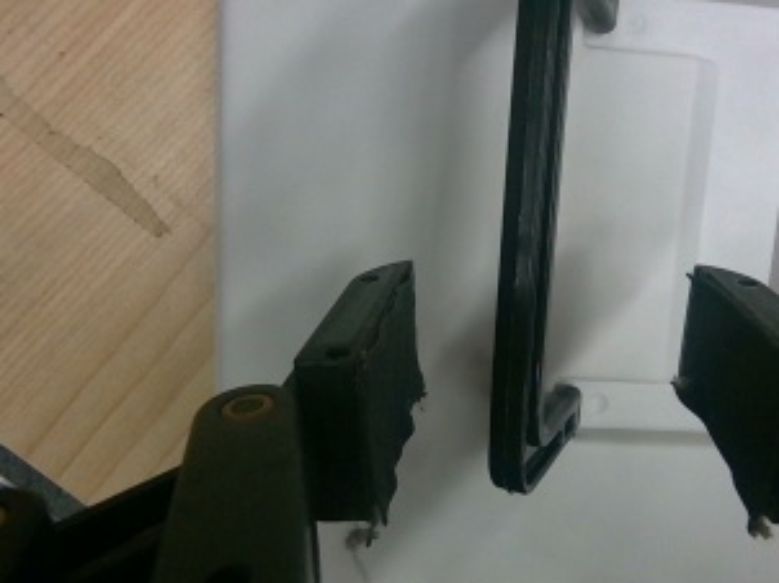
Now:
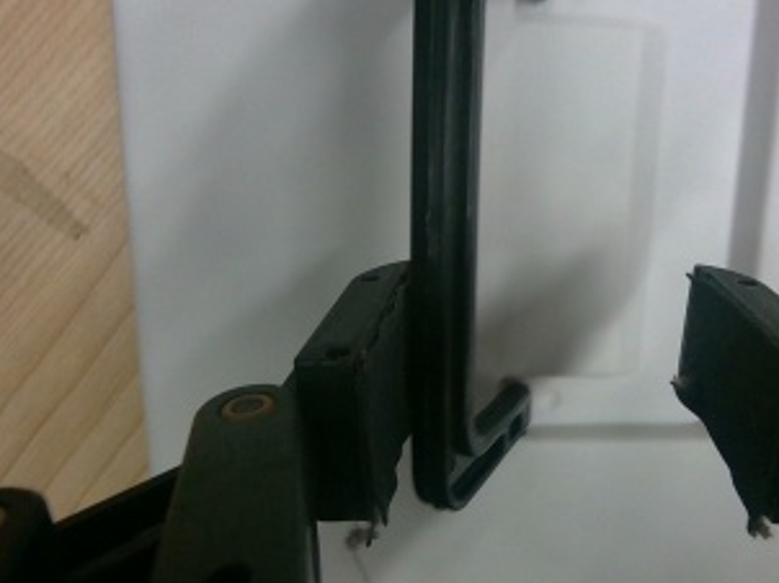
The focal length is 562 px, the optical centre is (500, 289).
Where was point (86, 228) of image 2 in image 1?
[168, 227]
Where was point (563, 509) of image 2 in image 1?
[607, 511]
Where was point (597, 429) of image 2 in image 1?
[642, 433]
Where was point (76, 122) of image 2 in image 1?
[167, 130]
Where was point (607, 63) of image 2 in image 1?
[663, 90]
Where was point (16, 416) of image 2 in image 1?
[89, 402]
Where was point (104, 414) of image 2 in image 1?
[170, 403]
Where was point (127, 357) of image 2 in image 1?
[196, 350]
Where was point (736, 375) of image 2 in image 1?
on the gripper
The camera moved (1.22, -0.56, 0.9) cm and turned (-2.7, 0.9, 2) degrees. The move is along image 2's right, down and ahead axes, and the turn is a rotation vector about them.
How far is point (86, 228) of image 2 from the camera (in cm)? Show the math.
In image 1: (168, 227)
Lens distortion: small
Corrected for the turn = (168, 227) rotated by (2.7, -0.9, -2) degrees = (152, 211)
Shift in x = 152 - 86 = 66 px
Pixels from centre = 152 - 500 = -348 px
Depth = (focal length × move right - pixels from centre × move ahead) / shift = (562 × 1.22 - (-348) × 0.9) / 66 = (685.64 - (-313.2)) / 66 = 998.84 / 66 = 15.1 cm
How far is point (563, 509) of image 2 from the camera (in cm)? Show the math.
In image 1: (607, 511)
Lens distortion: small
Corrected for the turn = (607, 511) rotated by (2.7, -0.9, -2) degrees = (603, 477)
Shift in x = 603 - 563 = 40 px
Pixels from centre = 603 - 500 = 103 px
Depth = (focal length × move right - pixels from centre × move ahead) / shift = (562 × 1.22 - 103 × 0.9) / 40 = (685.64 - 92.7) / 40 = 592.94 / 40 = 14.8 cm
